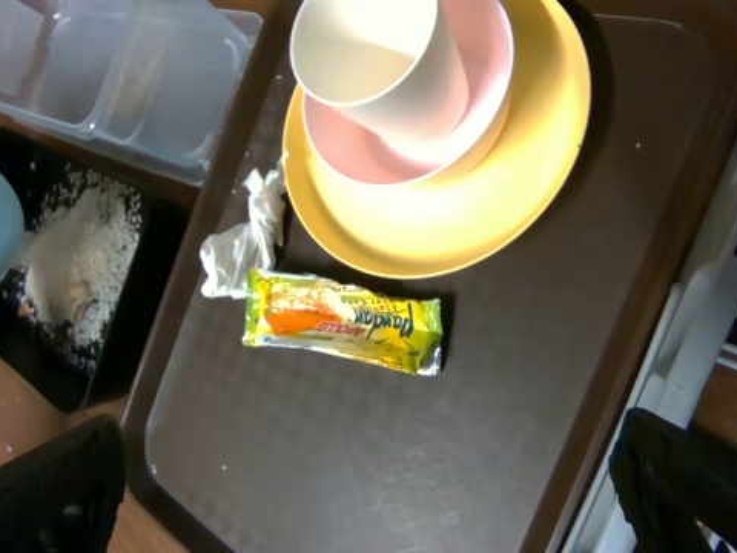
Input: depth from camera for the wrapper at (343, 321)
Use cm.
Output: The camera's distance to the wrapper at (343, 321) comes out to 30.3 cm.
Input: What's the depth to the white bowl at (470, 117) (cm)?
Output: The camera sees the white bowl at (470, 117) at a depth of 25.3 cm.
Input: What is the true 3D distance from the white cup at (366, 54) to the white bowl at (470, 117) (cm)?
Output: Taking depth into account, the white cup at (366, 54) and the white bowl at (470, 117) are 6.2 cm apart.
